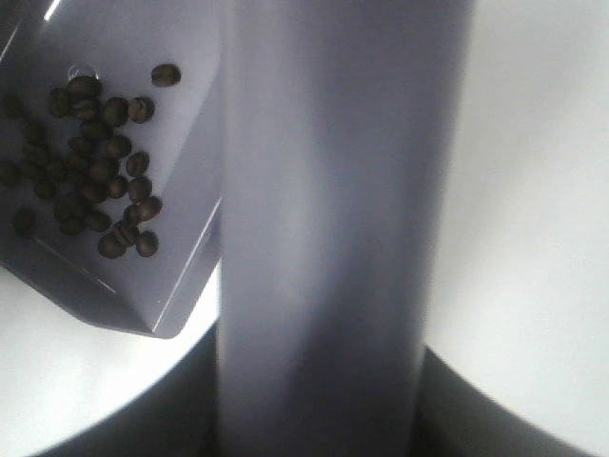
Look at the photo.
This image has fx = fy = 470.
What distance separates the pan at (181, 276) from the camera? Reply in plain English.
In camera coordinates, the pan at (181, 276) has a depth of 19.3 centimeters.
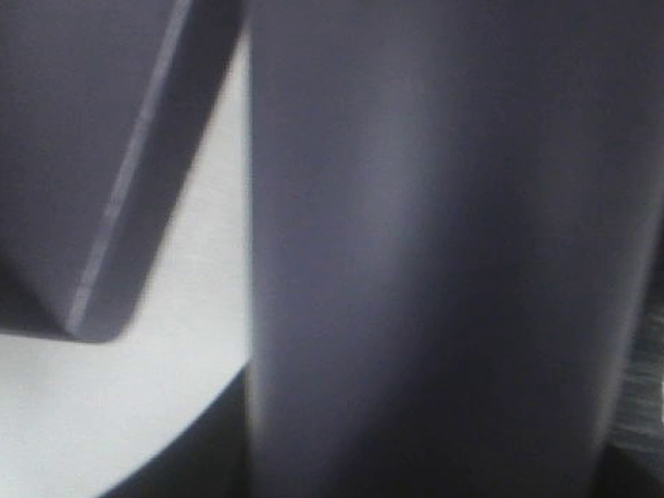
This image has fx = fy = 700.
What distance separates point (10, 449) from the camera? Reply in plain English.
In camera coordinates, point (10, 449) has a depth of 16.9 centimeters.
